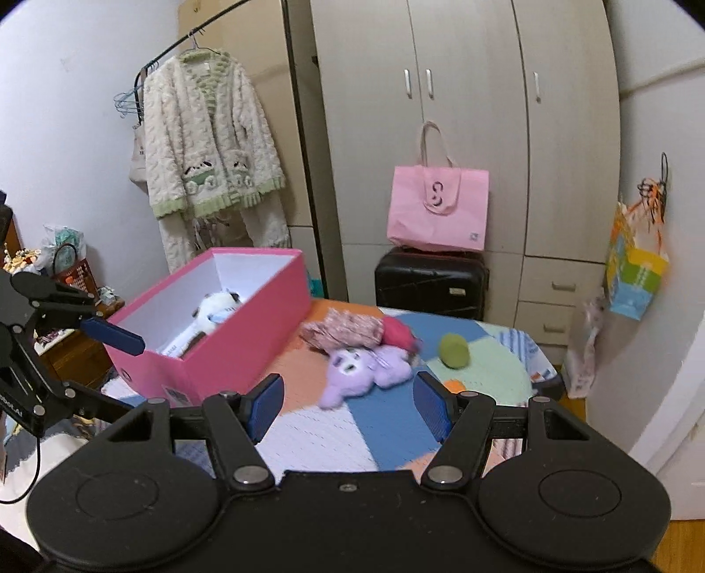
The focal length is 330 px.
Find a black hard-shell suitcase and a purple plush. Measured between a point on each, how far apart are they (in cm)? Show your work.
Black hard-shell suitcase: pixel (436, 283), depth ≈ 98.0 cm
Purple plush: pixel (353, 369), depth ≈ 38.3 cm
Offset in the image plane ≈ 30.2 cm
Depth offset = 98.0 − 38.3 = 59.7 cm
Total distance = √(offset in the image plane² + depth offset²) = √(30.2² + 59.7²) = 66.9 cm
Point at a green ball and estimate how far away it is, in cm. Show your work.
Pixel: (454, 353)
Edges: (451, 333), (455, 369)
Apparent size = √((455 − 451)² + (369 − 333)²) = 36 px
True size ≈ 4.7 cm
Distance = focal length × true size ÷ apparent size = 330 × 4.7 ÷ 36 = 43.1 cm
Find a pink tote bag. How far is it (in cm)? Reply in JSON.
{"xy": [439, 206], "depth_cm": 96.8}
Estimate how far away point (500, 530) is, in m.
0.038
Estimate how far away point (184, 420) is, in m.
0.084
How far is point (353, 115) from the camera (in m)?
1.015
